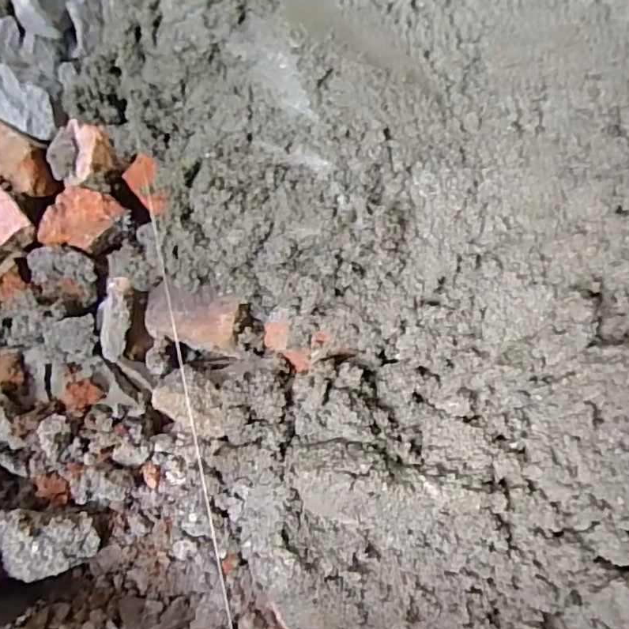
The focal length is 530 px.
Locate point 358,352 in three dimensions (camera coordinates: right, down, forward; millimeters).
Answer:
(28, 25, 331)

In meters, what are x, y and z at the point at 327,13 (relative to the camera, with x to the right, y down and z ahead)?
(0.008, -0.171, 0.318)

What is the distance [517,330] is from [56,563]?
336 millimetres

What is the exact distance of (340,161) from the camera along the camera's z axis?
12.40 inches

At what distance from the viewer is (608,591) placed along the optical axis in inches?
11.43

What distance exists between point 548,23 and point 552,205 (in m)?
0.102

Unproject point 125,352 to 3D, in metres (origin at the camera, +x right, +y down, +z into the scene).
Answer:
(-0.132, 0.028, 0.369)

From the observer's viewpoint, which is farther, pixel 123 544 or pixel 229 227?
pixel 123 544

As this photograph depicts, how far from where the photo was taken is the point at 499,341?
31.2 centimetres

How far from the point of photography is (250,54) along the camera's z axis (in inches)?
12.67

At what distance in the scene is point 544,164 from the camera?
12.36 inches

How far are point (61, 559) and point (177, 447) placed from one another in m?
0.106

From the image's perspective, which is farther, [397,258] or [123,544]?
[123,544]

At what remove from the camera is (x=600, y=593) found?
0.293m

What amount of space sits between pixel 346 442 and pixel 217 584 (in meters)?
0.141

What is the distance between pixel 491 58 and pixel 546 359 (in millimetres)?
176

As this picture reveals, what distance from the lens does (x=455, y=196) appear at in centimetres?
31.7

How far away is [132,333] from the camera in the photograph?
1.206ft

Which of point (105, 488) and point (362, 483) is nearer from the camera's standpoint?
point (362, 483)

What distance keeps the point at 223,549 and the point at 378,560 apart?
10.4cm

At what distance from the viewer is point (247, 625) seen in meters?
0.347
